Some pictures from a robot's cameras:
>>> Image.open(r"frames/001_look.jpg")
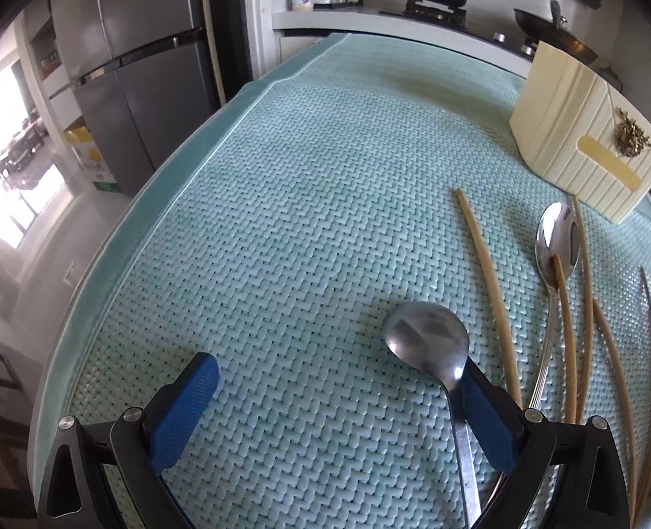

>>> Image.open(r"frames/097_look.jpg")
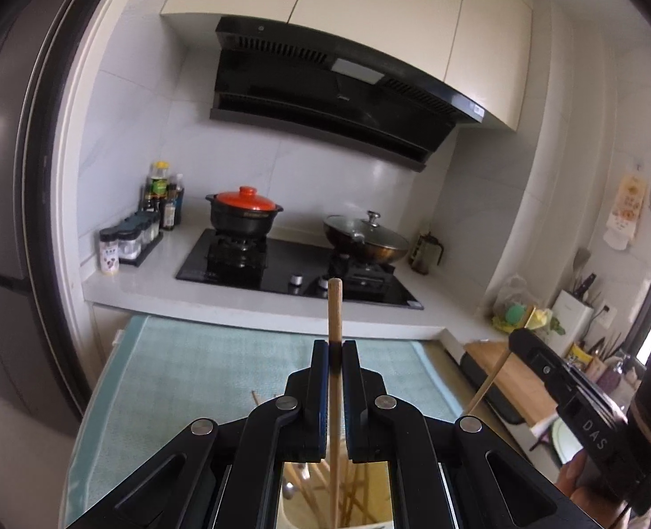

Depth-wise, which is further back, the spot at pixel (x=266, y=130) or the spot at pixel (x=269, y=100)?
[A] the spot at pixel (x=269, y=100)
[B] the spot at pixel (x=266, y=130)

B

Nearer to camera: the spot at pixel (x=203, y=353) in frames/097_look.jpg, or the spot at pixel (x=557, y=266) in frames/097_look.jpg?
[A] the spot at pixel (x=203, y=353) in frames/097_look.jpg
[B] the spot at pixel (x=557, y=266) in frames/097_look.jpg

A

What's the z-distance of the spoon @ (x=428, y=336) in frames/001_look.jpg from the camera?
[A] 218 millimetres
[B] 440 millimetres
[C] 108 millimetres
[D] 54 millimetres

C

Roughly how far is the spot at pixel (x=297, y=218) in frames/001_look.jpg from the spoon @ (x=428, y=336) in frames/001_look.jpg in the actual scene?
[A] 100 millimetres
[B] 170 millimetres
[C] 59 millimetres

A

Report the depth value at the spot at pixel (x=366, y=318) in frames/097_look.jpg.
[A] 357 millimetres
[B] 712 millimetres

B

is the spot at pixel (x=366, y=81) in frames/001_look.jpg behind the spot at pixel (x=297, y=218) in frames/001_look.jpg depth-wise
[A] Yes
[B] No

A

